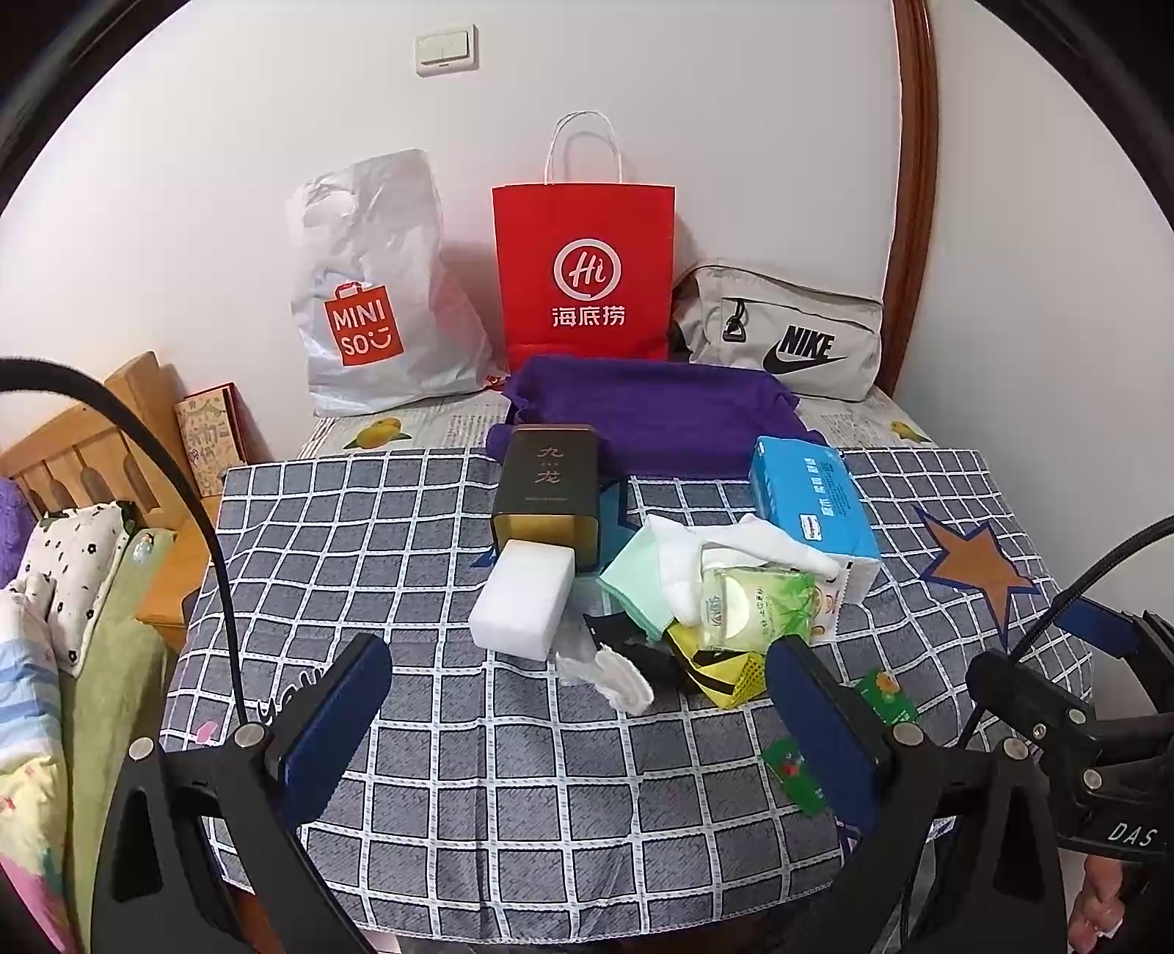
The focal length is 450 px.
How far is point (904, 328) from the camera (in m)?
0.662
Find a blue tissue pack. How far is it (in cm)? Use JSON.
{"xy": [800, 485], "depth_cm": 34.5}
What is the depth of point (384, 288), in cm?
42.3
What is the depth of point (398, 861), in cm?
18.6
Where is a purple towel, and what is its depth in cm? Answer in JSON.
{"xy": [666, 419], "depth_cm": 52.4}
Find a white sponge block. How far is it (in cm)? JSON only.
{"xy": [515, 614], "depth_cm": 27.4}
